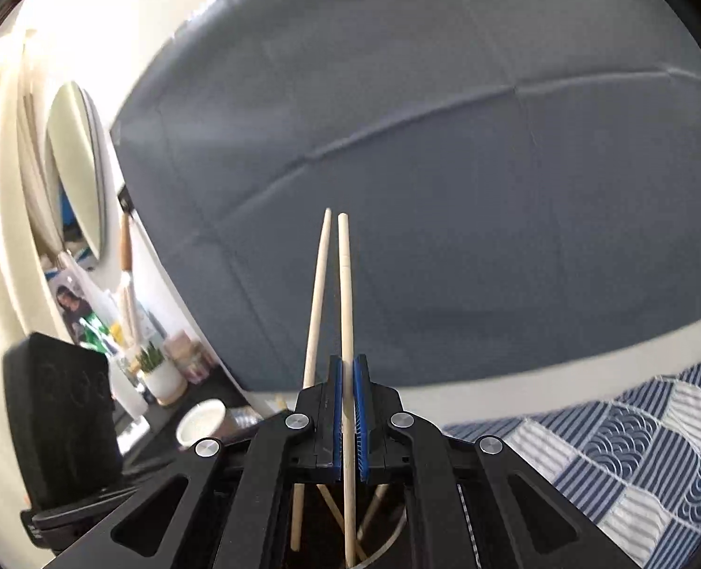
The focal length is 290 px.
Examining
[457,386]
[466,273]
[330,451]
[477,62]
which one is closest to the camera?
[330,451]

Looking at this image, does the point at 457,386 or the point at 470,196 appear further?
the point at 457,386

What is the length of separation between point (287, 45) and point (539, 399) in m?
0.475

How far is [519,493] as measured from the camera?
5.1 cm

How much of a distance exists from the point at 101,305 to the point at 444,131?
3.362 ft

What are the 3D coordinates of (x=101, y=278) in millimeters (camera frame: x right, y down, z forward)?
(-721, -24, 610)

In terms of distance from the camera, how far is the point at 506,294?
267mm

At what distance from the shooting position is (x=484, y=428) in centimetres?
26.9

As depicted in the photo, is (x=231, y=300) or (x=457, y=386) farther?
(x=231, y=300)

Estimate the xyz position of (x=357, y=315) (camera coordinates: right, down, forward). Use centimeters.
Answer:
(0.9, 3.7, 34.7)

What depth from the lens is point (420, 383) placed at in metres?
0.365

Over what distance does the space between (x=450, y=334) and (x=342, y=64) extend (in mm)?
305

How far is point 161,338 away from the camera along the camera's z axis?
0.576m

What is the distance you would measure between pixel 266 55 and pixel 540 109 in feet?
0.900

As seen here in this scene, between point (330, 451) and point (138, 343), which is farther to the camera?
point (138, 343)

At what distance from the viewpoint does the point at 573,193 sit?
195 mm

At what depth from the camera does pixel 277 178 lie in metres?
0.296

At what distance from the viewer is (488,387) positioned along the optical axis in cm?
31.9

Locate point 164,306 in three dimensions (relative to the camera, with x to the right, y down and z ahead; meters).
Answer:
(-0.397, 0.046, 0.529)

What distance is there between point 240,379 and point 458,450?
1.788ft

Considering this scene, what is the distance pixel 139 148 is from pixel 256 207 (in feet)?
0.932

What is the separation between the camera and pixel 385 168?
0.829 feet

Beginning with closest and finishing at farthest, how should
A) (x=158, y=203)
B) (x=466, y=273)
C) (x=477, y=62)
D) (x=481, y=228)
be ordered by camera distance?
1. (x=477, y=62)
2. (x=481, y=228)
3. (x=466, y=273)
4. (x=158, y=203)
